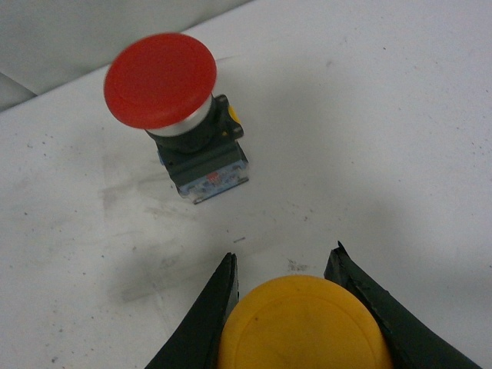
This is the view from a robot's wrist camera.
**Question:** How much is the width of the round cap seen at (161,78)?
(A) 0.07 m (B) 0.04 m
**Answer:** B

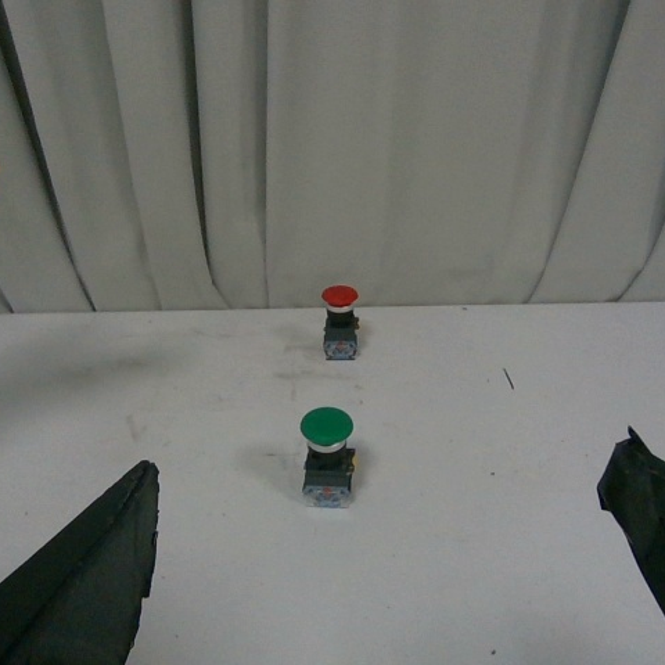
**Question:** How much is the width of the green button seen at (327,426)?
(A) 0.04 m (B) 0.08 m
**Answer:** A

